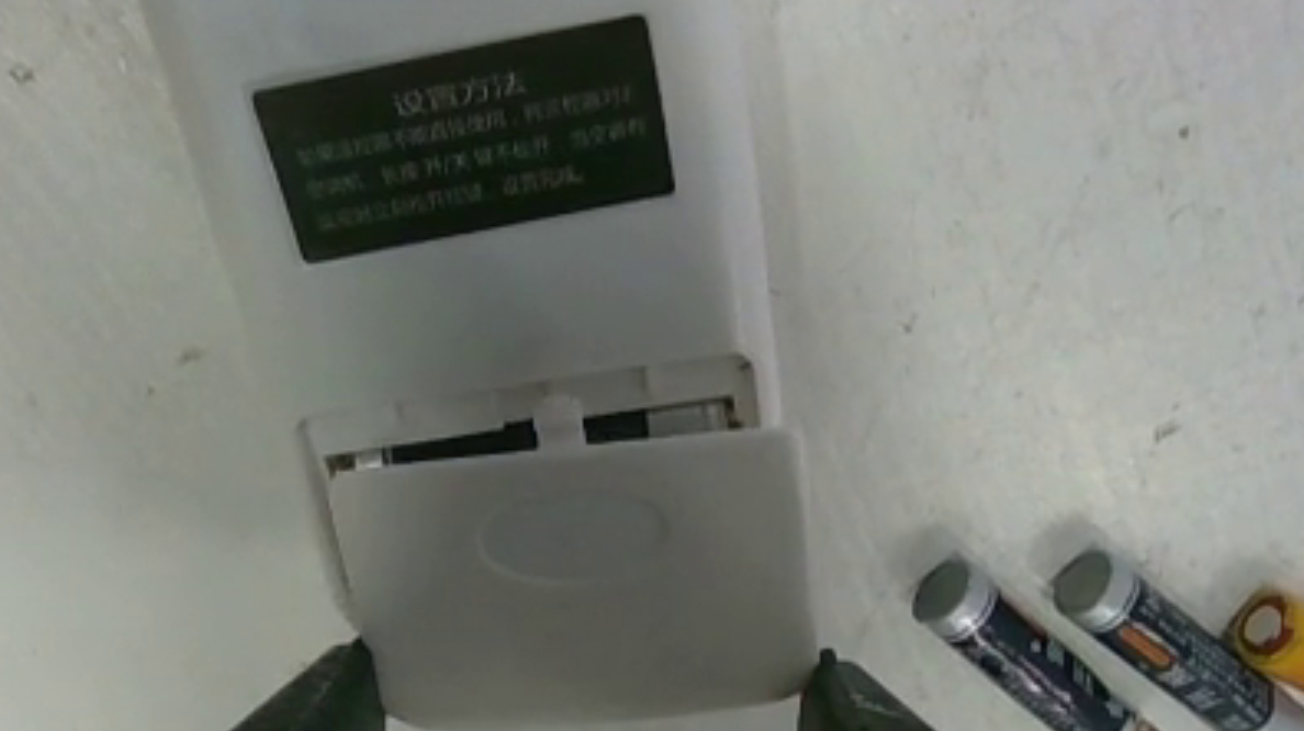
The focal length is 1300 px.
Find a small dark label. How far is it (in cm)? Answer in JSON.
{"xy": [544, 126], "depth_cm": 11.8}
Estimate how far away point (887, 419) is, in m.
0.16
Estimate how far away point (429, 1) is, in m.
0.11
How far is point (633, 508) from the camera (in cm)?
13.3
